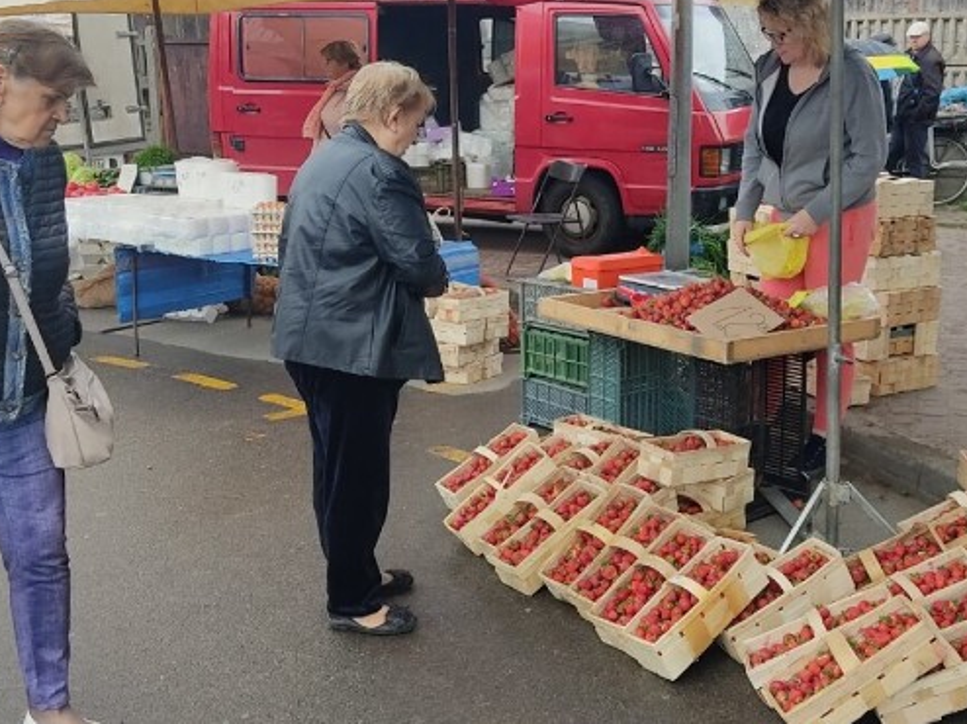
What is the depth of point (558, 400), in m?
6.139
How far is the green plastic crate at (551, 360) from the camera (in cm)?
600.4
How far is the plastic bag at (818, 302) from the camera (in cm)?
518.0
